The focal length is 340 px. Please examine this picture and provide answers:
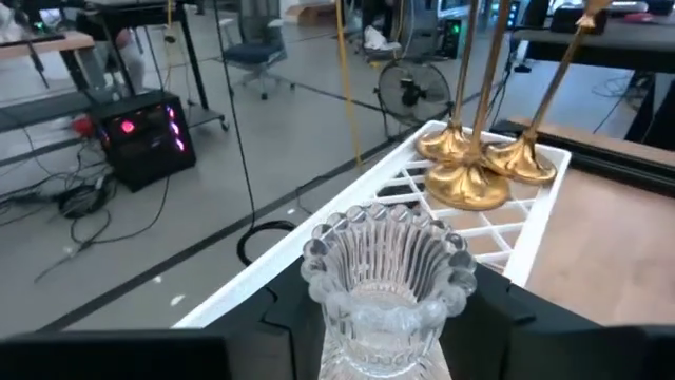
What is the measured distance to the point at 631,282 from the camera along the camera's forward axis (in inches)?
14.75

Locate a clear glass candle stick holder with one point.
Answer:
[385,279]

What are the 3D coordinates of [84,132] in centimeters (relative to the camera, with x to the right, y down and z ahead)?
(-158.3, -37.9, 209.3)

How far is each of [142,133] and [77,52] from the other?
645 mm

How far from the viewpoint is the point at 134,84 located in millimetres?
2399

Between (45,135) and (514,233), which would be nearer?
(514,233)

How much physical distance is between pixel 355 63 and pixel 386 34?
0.742m

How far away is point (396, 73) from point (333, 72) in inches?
70.20

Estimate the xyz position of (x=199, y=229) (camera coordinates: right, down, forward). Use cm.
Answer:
(-73.9, 18.9, 179.1)

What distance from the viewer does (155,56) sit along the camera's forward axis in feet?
8.868

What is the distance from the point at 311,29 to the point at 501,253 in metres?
6.143

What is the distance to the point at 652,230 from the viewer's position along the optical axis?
44.4 cm

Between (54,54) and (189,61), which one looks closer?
(54,54)

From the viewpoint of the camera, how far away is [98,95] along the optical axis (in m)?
2.067

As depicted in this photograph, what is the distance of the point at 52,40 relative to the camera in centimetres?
181.8

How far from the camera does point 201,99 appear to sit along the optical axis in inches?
112.09

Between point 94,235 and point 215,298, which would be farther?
point 94,235

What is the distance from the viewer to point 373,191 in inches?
10.64
